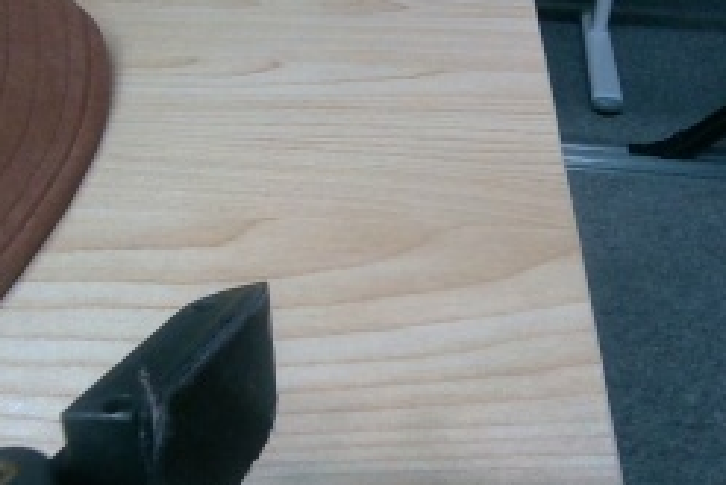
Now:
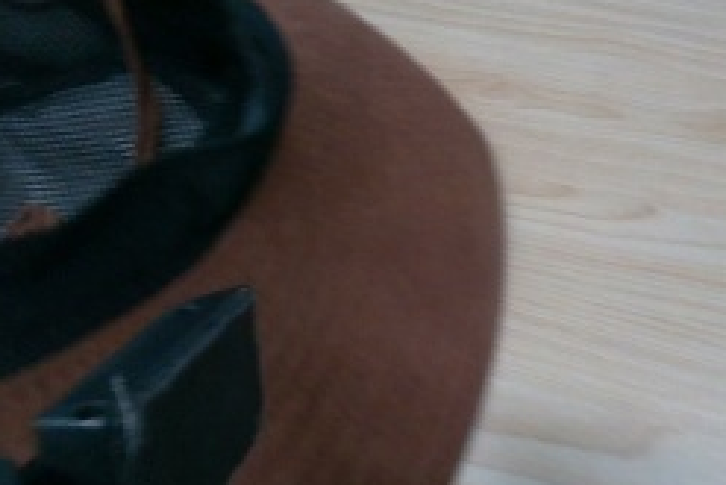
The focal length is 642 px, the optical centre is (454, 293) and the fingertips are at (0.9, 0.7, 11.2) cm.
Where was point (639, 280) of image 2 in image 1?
[254, 114]
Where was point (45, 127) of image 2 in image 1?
out of view
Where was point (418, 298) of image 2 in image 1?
out of view
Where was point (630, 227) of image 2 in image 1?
[252, 79]
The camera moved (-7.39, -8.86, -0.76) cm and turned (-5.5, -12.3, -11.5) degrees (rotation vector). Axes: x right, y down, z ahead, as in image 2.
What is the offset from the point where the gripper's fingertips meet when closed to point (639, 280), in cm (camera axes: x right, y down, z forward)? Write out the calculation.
In image 1: (254, 114)
Lens distortion: small
Without the rotation = (254, 114) rotated by (5.5, 12.3, 11.5) degrees = (438, 31)
Disparity in y = 31 − 280 = -249 px
Pixels from centre = 31 − 293 = -262 px
Depth = (focal length × move down − pixels from centre × move ahead) / disparity = (642 × (-8.86) − (-262) × (-0.76)) / (-249) = (-5688.12 − 199.12) / (-249) = -5887.24 / (-249) = 23.6 cm
Right of the camera = (x − centre x) × depth / focal length = (639 − 454) × 23.6 / 642 = 6.8 cm
Down from the camera = (y − centre y) × depth / focal length = (280 − 293) × 23.6 / 642 = -0.5 cm
From the fingertips = (right, down, depth) − fingertips = (6.8, -0.5, 23.6) − (0.9, 0.7, 11.2) = (5.9, -1.2, 12.4) cm
Between the fingers? no
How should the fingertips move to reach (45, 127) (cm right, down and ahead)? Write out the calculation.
In image 1: out of view, so can't triangulate
Estimated depth ≈ 25.1 cm
Right of the camera ≈ -16.2 cm
Down from the camera ≈ -6.5 cm
From the fingertips = (right, down, depth) − fingertips = (-16.2, -6.5, 25.1) − (0.9, 0.7, 11.2) = (-17.1, -7.2, 13.9) cm
Between the fingers? no
